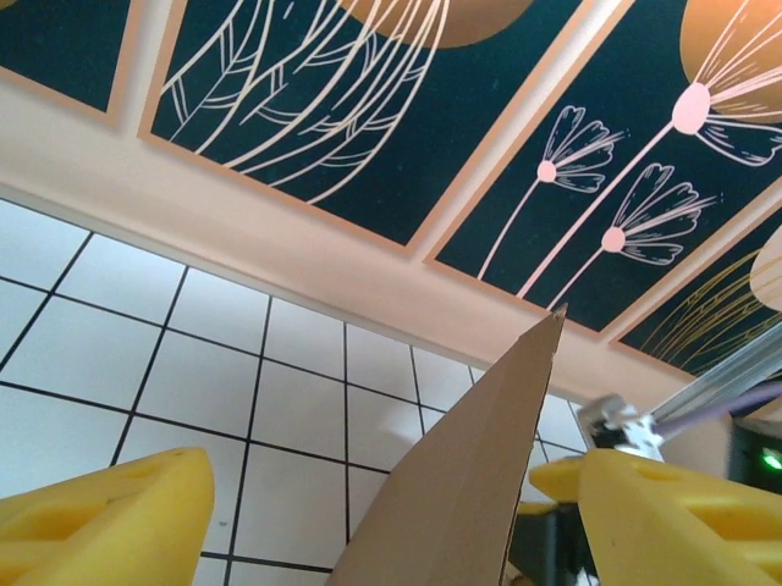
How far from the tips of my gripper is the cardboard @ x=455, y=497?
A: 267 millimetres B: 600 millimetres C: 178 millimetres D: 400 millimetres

C

